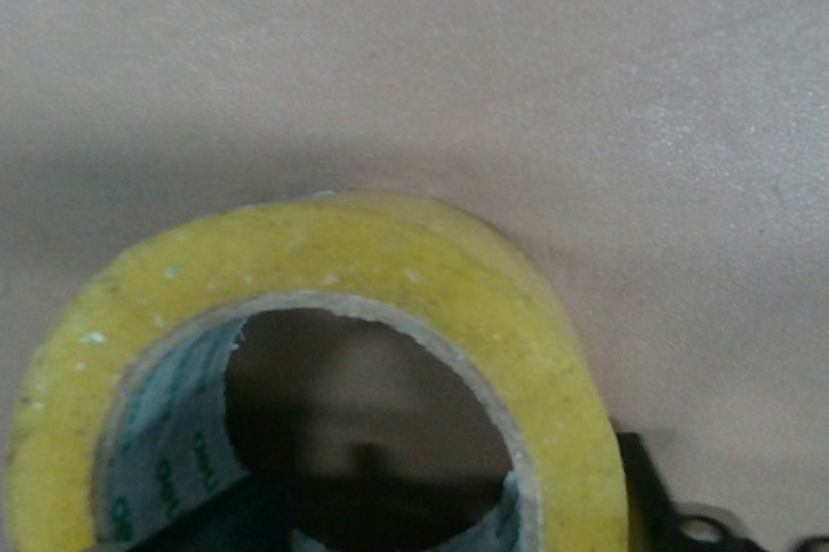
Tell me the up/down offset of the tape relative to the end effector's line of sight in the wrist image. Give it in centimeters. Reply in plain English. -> 2.4 cm up in the wrist view.
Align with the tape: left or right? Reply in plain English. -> Should be left.
